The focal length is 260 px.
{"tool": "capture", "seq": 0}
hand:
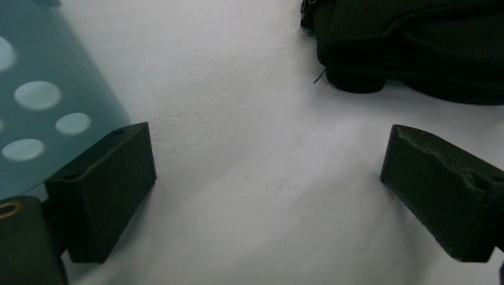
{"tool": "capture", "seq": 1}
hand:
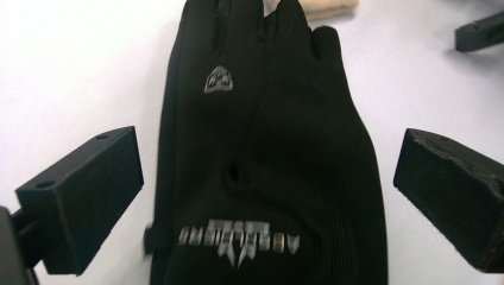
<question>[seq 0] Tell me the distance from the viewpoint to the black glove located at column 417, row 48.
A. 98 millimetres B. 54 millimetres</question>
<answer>A. 98 millimetres</answer>
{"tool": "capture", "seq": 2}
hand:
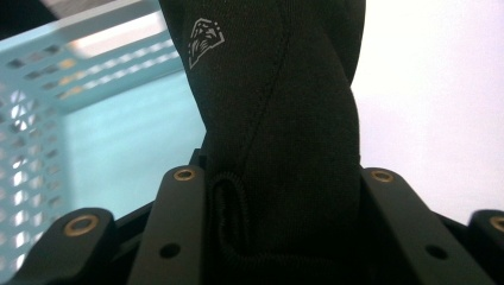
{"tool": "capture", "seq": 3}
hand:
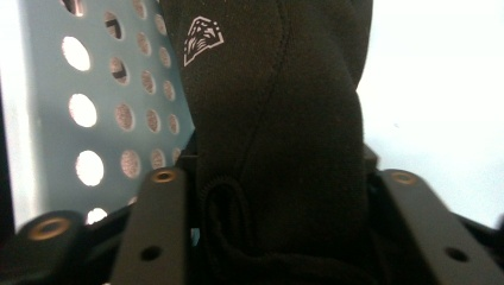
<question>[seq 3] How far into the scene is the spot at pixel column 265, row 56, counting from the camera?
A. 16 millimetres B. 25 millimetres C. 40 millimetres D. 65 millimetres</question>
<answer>D. 65 millimetres</answer>
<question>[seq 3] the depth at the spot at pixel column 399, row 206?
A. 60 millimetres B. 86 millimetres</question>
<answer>A. 60 millimetres</answer>
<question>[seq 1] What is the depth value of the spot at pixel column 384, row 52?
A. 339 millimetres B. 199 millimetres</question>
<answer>B. 199 millimetres</answer>
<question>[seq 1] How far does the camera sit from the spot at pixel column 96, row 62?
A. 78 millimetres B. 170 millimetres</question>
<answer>B. 170 millimetres</answer>
